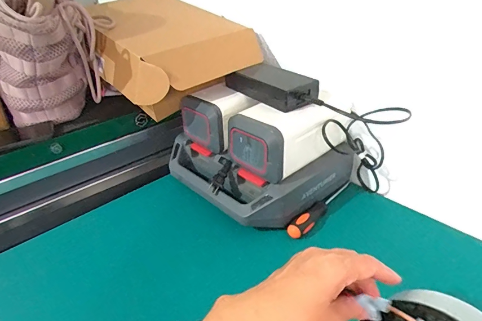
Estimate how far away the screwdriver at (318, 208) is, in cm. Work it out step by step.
Opposite edges: (288, 235), (349, 183)
True size across the view ≈ 13.4 cm
Size in pixels = √((349 − 288)² + (235 − 183)²) = 80 px
Focal length ≈ 350 px
Distance = focal length × true size / size in pixels = 350 × 13.4 / 80 = 58.6 cm
